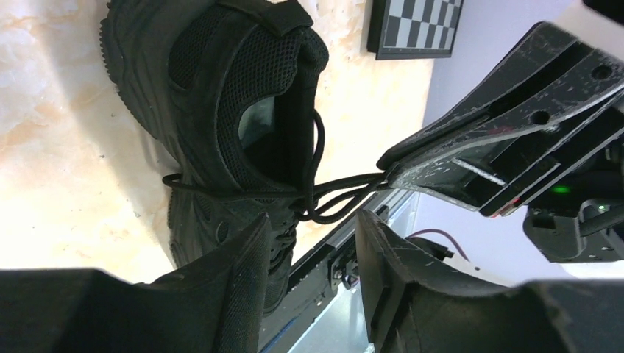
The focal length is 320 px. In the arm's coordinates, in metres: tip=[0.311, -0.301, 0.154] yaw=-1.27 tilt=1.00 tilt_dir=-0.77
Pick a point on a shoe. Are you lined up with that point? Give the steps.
Shoe: pixel (215, 62)
Going straight down, the gripper lands at: (252, 191)
Offset right in the image ≈ -0.009 m
Offset up in the image ≈ 0.067 m
Image right, in the arm's axes = (cos(yaw), sin(yaw)) = (cos(-1.27), sin(-1.27)) = (0.296, -0.955)
Image up, in the arm's axes = (-sin(yaw), cos(yaw)) = (0.955, 0.296)
Move = offset right × image right + offset up × image up = -0.009 × (0.296, -0.955) + 0.067 × (0.955, 0.296) = (0.061, 0.028) m
New position = tip + move = (0.311, -0.301) + (0.061, 0.028) = (0.372, -0.273) m
Distance to move = √(0.061² + 0.028²) = 0.067 m
Lined up (within 0.02 m)? 0.067 ≥ 0.02, so no
